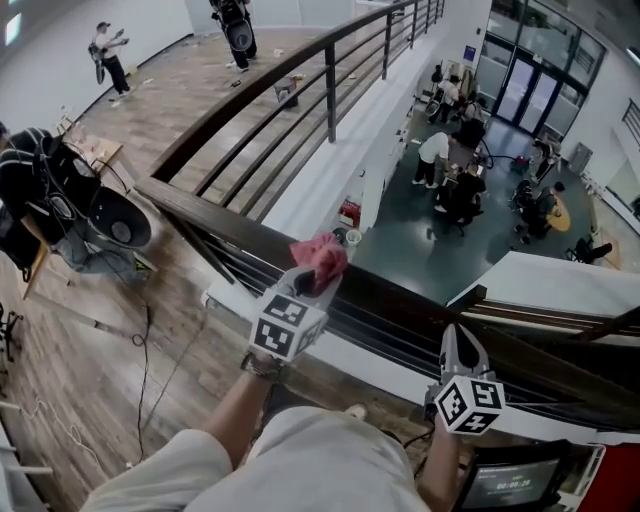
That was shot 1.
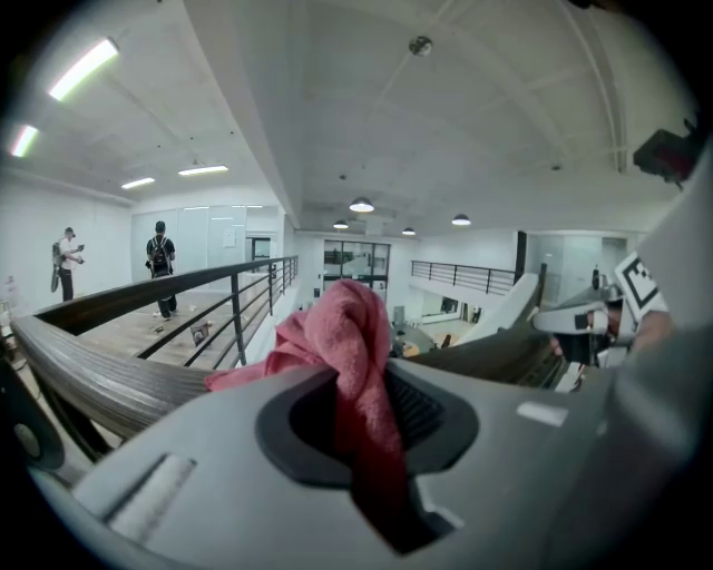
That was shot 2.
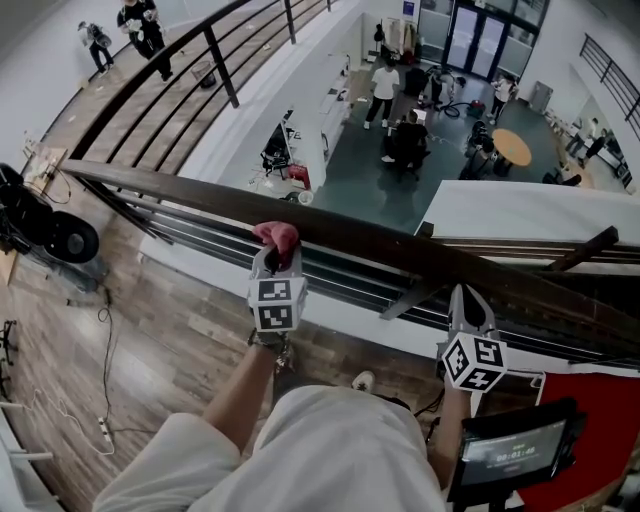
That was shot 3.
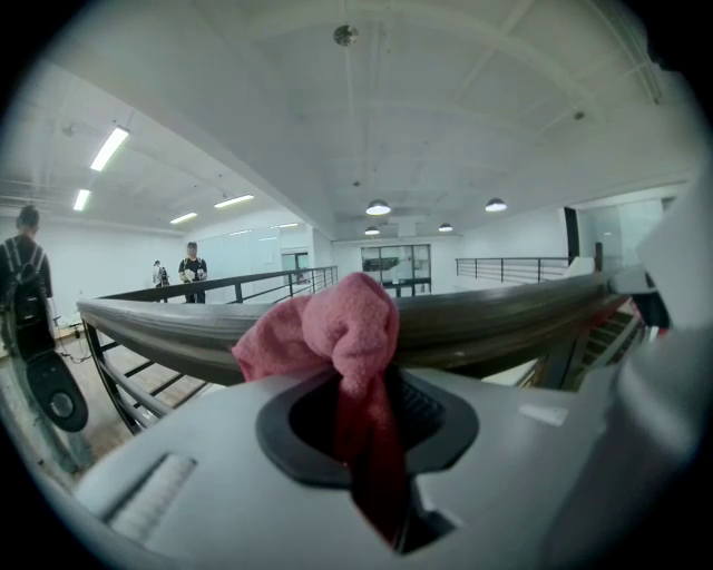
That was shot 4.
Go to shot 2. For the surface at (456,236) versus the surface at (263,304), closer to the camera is the surface at (263,304).
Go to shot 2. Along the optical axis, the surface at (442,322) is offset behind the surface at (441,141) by 6.26 m.
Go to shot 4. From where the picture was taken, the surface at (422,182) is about 4.53 m away.
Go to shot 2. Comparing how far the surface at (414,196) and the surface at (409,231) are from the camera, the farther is the surface at (409,231).
